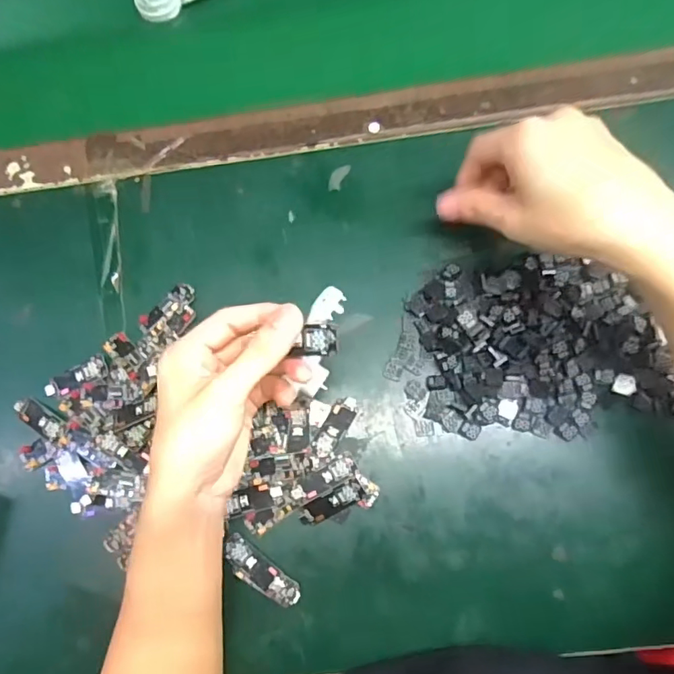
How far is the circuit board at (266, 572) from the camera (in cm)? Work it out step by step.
Edges: (224, 541), (298, 603)
Real size: about 7.0 cm
Apparent size = sqrt((298 - 224)^2 + (603 - 541)^2) = 97 px
Focal length: about 520 px
Depth = focal length * real size / apparent size = 520 * 7.0 / 97 = 37.5 cm
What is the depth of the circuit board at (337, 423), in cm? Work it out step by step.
Edges: (351, 397), (318, 457)
Real size: about 5.0 cm
Apparent size = sqrt((351 - 318)^2 + (457 - 397)^2) = 68 px
Depth = focal length * real size / apparent size = 520 * 5.0 / 68 = 38.2 cm
